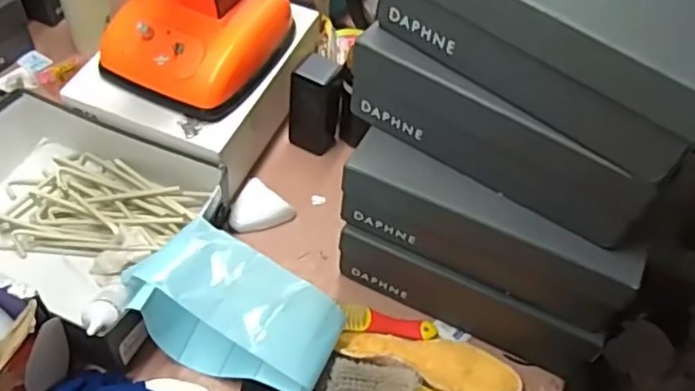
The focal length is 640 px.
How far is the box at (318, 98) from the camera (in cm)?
84.9
